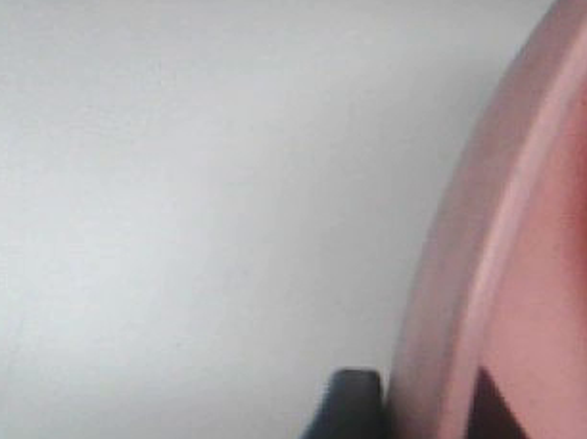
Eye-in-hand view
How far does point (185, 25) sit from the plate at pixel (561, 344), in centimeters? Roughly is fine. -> About 13 centimeters apart.
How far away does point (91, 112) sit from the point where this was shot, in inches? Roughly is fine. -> About 9 inches from the camera.
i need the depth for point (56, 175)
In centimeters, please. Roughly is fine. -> The camera is 22 centimeters from point (56, 175).
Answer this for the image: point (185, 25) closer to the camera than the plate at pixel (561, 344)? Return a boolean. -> false
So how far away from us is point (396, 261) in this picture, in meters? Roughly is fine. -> The camera is 0.25 meters from point (396, 261).
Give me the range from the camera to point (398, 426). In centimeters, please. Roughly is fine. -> Estimated at 10 centimeters.
